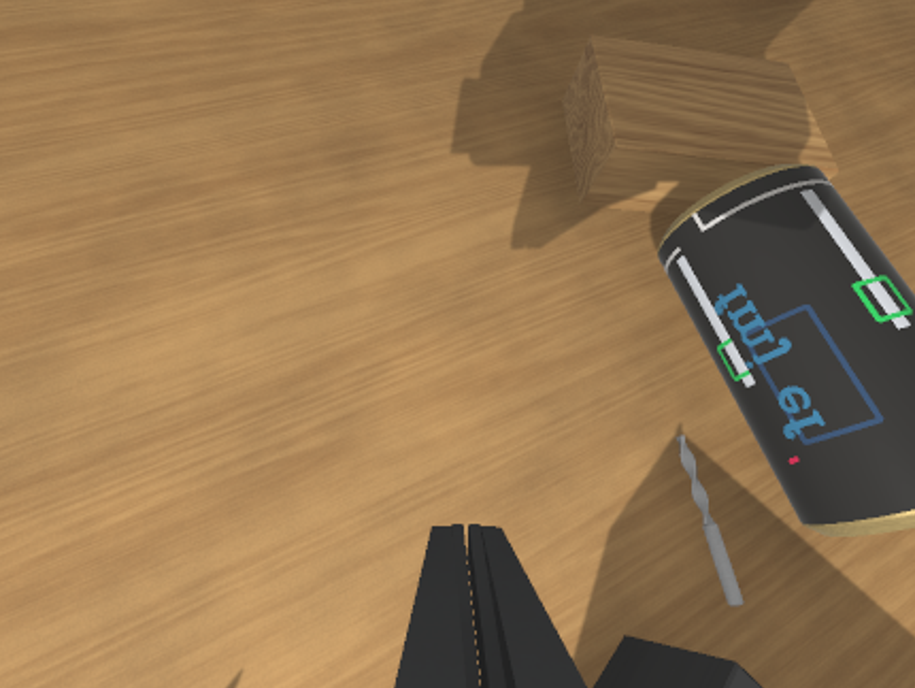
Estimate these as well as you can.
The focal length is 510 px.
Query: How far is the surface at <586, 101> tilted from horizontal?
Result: About 90 deg
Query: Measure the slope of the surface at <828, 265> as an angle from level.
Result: About 21 deg
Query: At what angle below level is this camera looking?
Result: About 65 deg
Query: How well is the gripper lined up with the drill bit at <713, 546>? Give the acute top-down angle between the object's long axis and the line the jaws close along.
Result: About 82 deg
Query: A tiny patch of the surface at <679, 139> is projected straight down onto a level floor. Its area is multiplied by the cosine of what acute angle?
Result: About 0 deg
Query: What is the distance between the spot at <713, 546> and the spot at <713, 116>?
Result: About 18.1 centimeters
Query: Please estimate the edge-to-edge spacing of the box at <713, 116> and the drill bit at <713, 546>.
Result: About 11.1 centimeters
